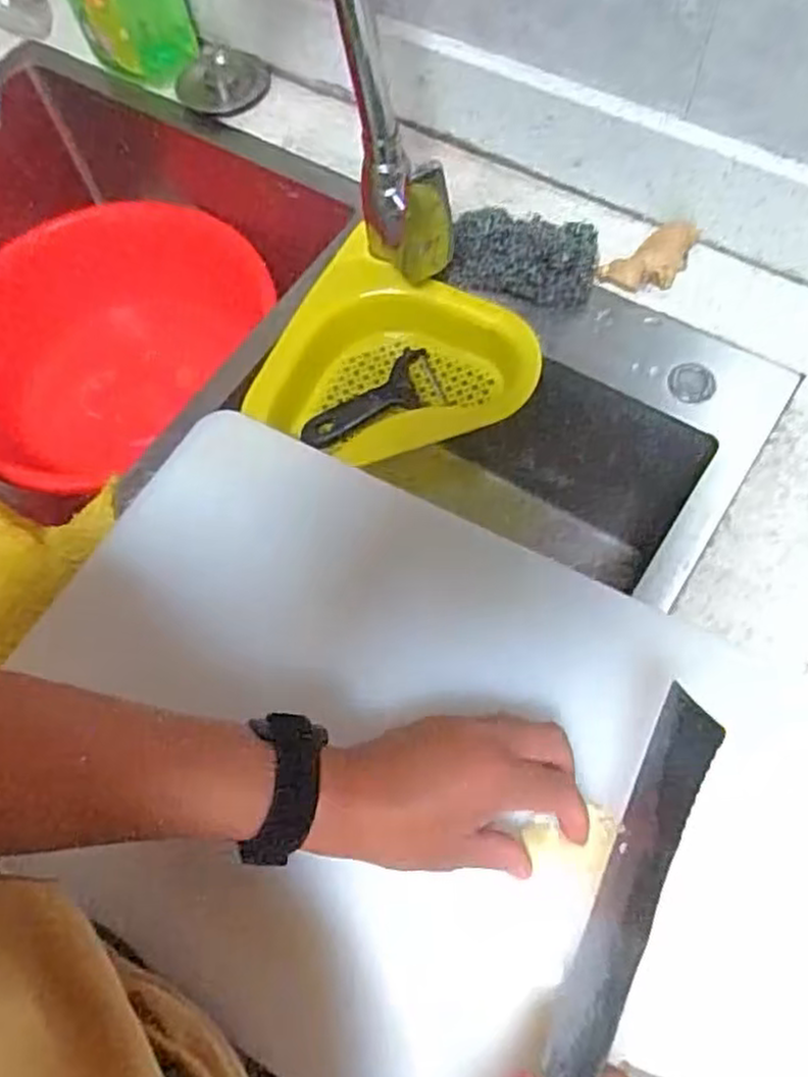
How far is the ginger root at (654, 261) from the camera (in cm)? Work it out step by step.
Edges: (608, 284), (694, 224)
Real size: about 8.1 cm
Apparent size = sqrt((694 - 608)^2 + (284 - 224)^2) = 105 px
Focal length: about 770 px
Distance from the camera = focal length * real size / apparent size = 770 * 8.1 / 105 = 59.4 cm
